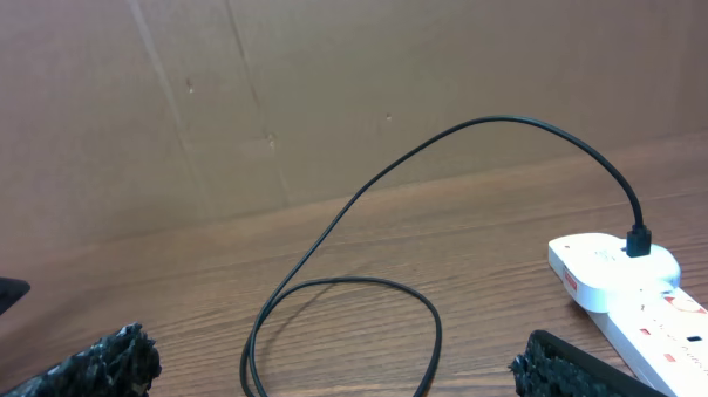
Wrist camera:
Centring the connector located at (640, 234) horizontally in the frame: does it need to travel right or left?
Left.
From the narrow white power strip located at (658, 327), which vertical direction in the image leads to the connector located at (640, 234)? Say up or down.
Up.
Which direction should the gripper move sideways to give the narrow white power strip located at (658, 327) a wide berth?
Left.
